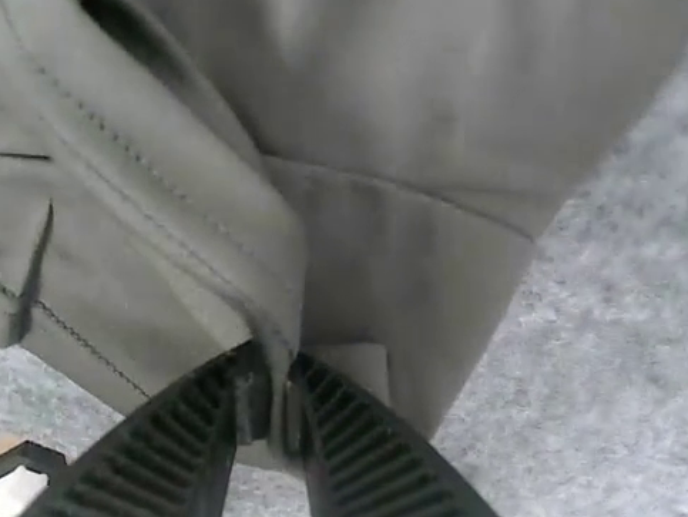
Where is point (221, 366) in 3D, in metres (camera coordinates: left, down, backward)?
(0.024, 0.021, -0.124)

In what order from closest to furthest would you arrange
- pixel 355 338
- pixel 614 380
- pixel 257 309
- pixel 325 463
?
pixel 325 463 < pixel 257 309 < pixel 355 338 < pixel 614 380

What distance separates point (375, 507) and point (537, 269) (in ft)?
0.358

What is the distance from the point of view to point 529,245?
167 mm

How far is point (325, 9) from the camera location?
138mm

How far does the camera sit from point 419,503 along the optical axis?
0.090 meters

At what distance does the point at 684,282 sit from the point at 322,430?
0.127m

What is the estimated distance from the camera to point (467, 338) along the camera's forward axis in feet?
0.571

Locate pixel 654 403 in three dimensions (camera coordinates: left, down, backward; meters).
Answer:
(-0.095, 0.045, -0.202)

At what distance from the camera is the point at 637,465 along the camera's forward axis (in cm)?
21.2

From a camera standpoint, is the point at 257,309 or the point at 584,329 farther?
the point at 584,329

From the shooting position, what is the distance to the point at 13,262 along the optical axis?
15.7 cm

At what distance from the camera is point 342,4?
0.452ft

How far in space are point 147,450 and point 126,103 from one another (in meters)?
0.063

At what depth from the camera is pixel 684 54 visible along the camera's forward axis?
15.7 centimetres

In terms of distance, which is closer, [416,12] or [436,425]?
[416,12]

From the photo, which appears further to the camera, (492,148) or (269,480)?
(269,480)

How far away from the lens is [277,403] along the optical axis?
0.130 meters

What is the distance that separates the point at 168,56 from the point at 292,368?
6.9 cm

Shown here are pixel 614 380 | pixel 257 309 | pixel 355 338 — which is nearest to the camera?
pixel 257 309

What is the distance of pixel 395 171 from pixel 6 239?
0.318ft

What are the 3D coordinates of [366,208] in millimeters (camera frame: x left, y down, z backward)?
(-6, -12, -157)

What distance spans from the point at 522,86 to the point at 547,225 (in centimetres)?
4.0
